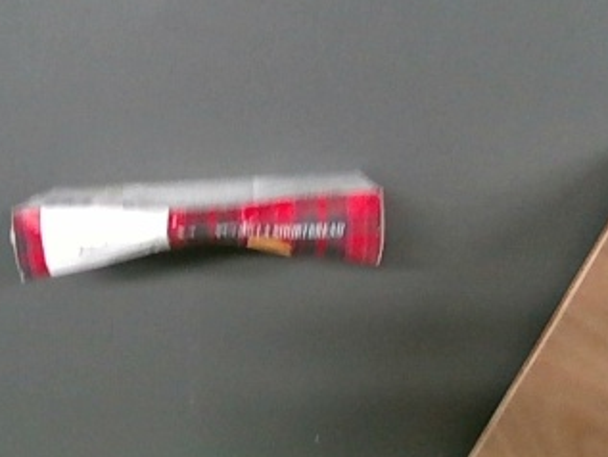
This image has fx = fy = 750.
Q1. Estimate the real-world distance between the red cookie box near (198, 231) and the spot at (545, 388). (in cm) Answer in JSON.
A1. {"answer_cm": 26.0}

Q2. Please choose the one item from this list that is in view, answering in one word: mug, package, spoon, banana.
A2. Package

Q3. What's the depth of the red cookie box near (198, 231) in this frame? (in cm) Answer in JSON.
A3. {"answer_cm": 40.9}

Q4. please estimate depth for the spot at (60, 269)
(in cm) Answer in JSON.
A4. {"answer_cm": 41.4}

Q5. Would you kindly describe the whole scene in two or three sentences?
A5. A long, narrow package in red, dark and white, with blurry pale lettering, lies on a plain dark grey surface. A light brown, wood-like surface shows in the bottom right corner. The picture is rather blurry, so the lettering is hard to read.

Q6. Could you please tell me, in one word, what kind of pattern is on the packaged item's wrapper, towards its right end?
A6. Striped

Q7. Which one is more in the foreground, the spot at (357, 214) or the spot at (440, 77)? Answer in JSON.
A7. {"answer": "spot at (357, 214)"}

